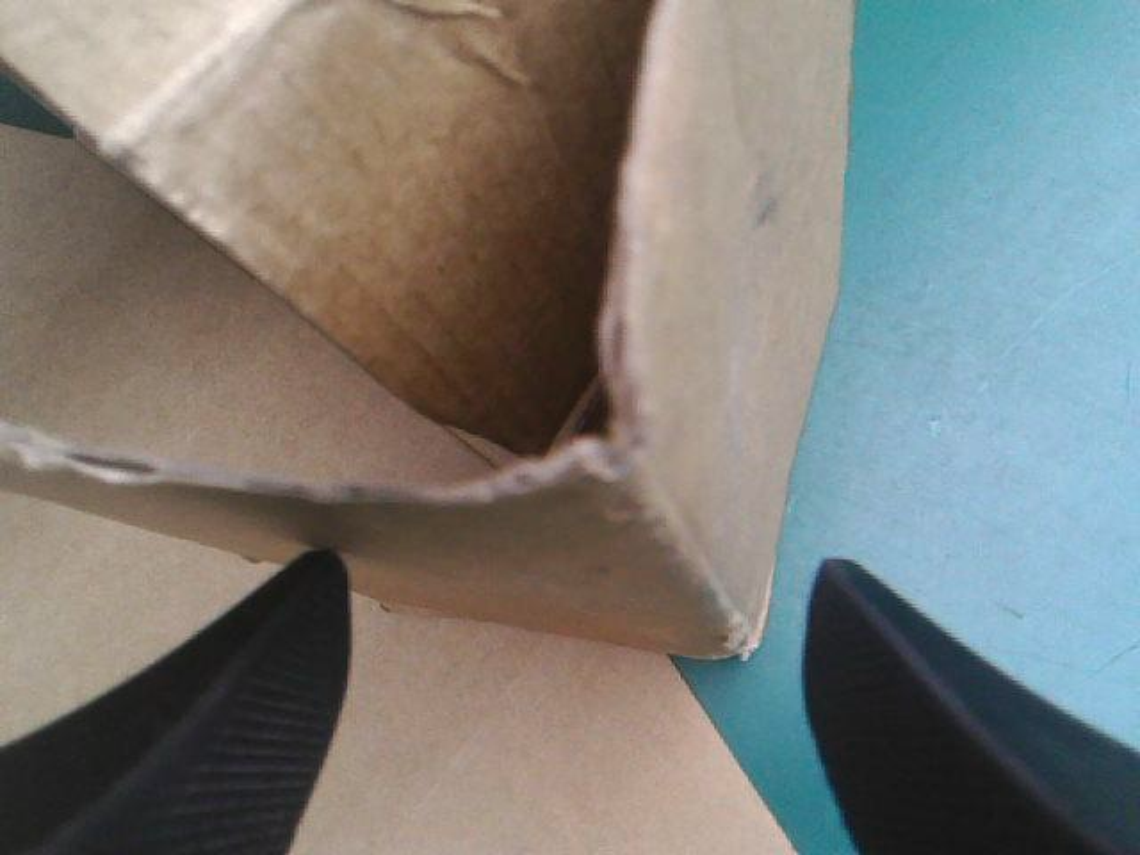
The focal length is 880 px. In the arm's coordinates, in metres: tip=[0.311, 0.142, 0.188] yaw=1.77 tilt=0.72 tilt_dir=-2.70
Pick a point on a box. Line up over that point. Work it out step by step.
Box: at (469, 186)
Where the gripper would land: (657, 654)
Offset right in the image ≈ -0.005 m
Offset up in the image ≈ 0.044 m
Image right, in the arm's axes = (cos(yaw), sin(yaw)) = (cos(1.77), sin(1.77)) = (-0.198, 0.980)
Image up, in the arm's axes = (-sin(yaw), cos(yaw)) = (-0.980, -0.198)
Move = offset right · image right + offset up · image up = -0.005 · (-0.198, 0.980) + 0.044 · (-0.980, -0.198) = (-0.042, -0.014) m
New position = tip + move = (0.311, 0.142) + (-0.042, -0.014) = (0.269, 0.128) m
Length of the move = √((-0.042)² + (-0.014)²) = 0.044 m
Lined up before the move (within 0.02 m)? 0.044 ≥ 0.02, so no
